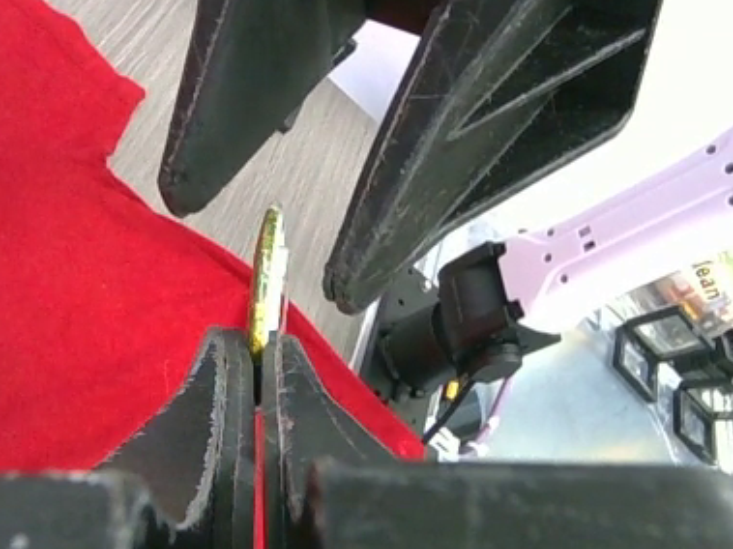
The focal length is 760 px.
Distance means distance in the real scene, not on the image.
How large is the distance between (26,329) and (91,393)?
55mm

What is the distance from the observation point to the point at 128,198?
0.52m

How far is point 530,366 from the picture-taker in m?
0.79

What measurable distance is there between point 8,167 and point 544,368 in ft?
1.83

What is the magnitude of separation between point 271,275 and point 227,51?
4.8 centimetres

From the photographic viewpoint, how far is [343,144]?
2.427 ft

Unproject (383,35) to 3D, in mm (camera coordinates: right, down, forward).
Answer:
(17, -246, 783)

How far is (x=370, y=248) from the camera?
0.14 m

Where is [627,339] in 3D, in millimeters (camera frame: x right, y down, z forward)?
(305, 76, 942)

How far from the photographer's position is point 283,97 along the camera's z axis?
0.18m

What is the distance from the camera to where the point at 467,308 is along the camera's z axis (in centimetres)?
56.1

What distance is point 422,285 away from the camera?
707mm

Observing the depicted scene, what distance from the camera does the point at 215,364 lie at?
0.12 metres

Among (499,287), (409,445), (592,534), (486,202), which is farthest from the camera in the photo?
(409,445)

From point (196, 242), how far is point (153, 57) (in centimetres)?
17.3

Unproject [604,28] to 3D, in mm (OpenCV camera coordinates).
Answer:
(47, -49, 155)

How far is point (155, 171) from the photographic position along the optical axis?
55.6 cm

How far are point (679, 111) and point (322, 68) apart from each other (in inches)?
26.79

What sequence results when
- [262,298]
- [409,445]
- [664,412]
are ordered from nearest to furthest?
[262,298] < [409,445] < [664,412]

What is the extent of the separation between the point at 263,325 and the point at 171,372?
0.37 m

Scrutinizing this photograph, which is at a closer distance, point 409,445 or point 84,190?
point 84,190

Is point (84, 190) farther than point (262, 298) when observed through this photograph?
Yes

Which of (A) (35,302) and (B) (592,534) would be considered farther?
(A) (35,302)
